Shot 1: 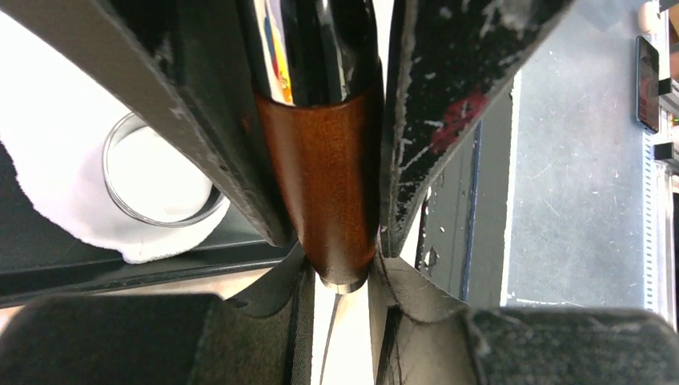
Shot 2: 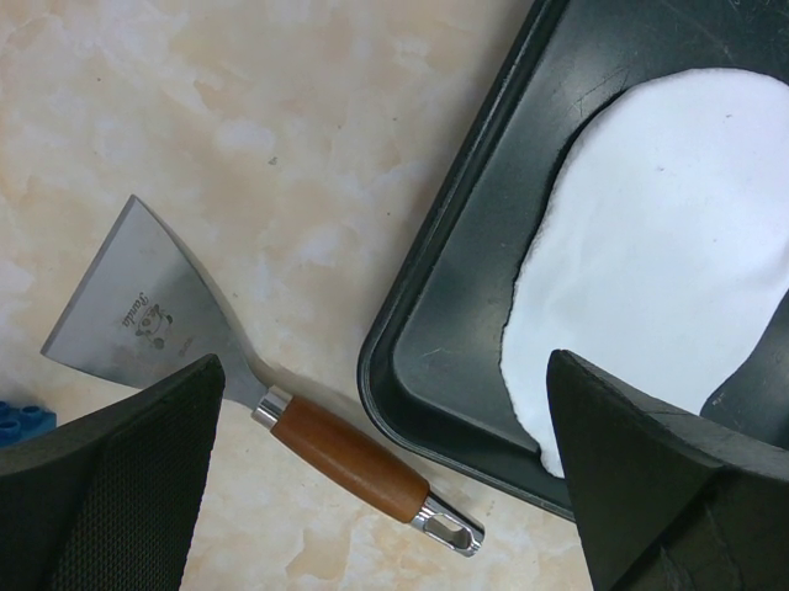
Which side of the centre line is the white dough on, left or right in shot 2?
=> Right
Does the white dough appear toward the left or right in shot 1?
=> Left
